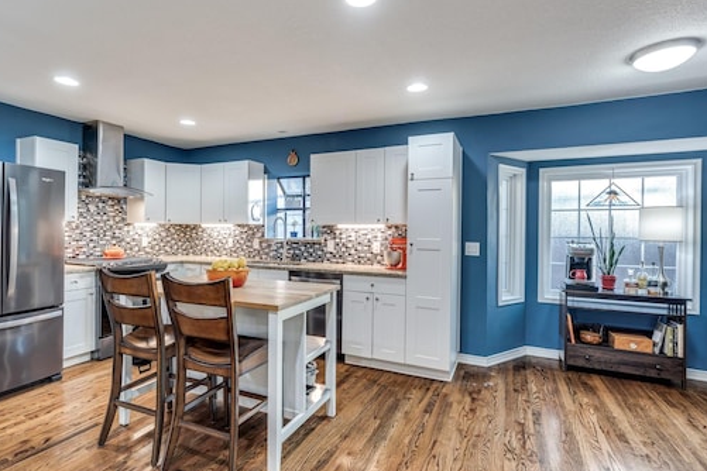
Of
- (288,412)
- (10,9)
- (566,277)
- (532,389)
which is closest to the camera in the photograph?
(10,9)

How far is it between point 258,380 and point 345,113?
2.60 m

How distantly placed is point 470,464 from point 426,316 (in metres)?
1.47

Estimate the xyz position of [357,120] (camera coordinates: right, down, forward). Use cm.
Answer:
(3, -121, 430)

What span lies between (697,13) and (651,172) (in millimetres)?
2251

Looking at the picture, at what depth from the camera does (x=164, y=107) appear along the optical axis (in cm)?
373

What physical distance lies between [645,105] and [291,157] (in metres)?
3.46

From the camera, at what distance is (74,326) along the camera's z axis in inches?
141

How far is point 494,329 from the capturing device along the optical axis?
424 centimetres

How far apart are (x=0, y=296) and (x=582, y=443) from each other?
13.6ft

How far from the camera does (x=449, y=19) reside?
88.4 inches

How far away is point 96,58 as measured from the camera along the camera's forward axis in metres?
2.61

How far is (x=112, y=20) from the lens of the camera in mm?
2126

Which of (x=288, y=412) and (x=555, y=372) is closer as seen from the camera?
(x=288, y=412)

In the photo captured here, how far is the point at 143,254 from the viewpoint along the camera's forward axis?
5.04 m

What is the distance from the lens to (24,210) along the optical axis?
9.75ft

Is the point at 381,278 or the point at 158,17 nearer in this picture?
the point at 158,17

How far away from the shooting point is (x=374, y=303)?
3.98m

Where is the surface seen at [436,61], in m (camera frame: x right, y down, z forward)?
(0.55, -1.18, 2.81)

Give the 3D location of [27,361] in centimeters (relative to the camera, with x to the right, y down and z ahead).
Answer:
(-258, 100, 303)

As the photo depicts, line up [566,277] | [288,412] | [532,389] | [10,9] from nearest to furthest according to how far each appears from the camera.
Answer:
[10,9]
[288,412]
[532,389]
[566,277]

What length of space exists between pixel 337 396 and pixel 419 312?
106 cm

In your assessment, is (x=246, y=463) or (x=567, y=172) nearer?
(x=246, y=463)
